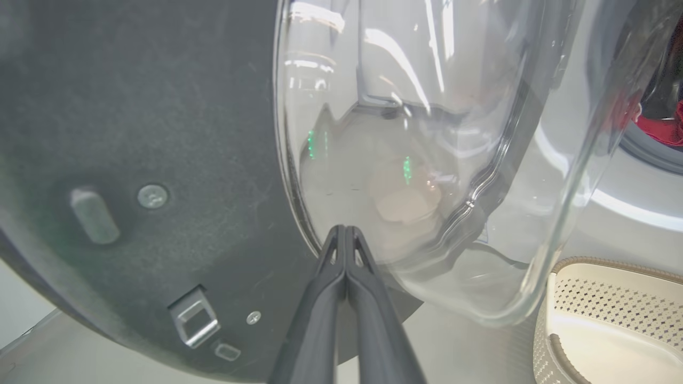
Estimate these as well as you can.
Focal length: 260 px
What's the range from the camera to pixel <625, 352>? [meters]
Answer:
Approximately 0.395 m.
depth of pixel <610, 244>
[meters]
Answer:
Approximately 0.370 m.
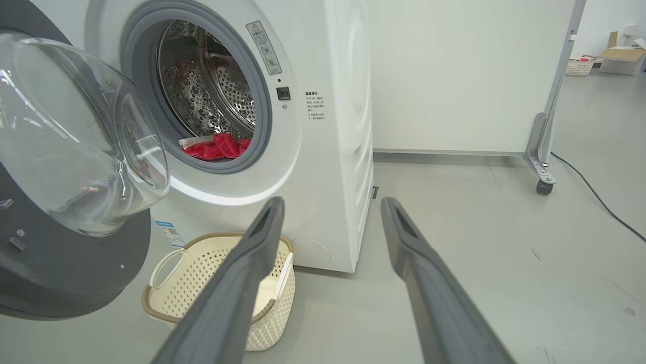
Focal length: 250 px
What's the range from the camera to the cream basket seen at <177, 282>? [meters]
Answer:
Approximately 0.540 m.
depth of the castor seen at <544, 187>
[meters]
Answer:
Approximately 0.749 m.
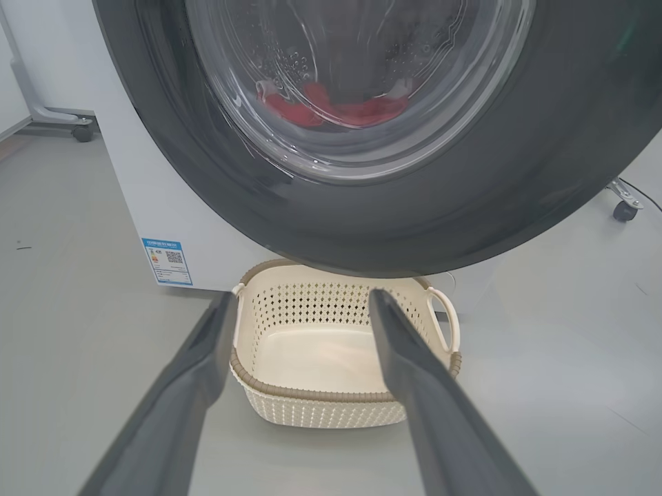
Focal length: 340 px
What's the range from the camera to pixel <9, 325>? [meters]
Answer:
Approximately 0.429 m.
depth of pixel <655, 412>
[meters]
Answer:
Approximately 0.585 m.
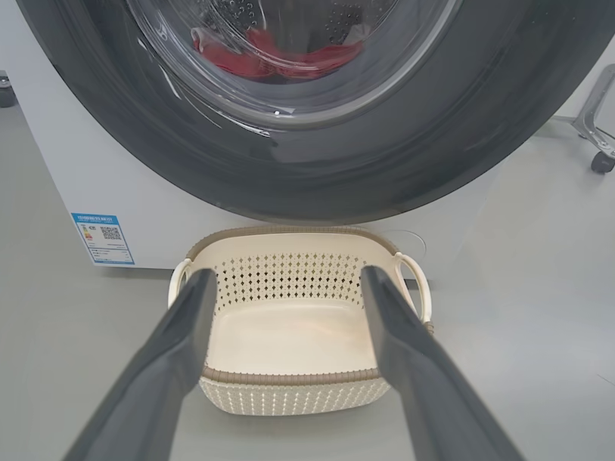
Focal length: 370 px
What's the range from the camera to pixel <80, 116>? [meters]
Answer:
Approximately 0.380 m.
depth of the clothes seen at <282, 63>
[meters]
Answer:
Approximately 0.399 m.
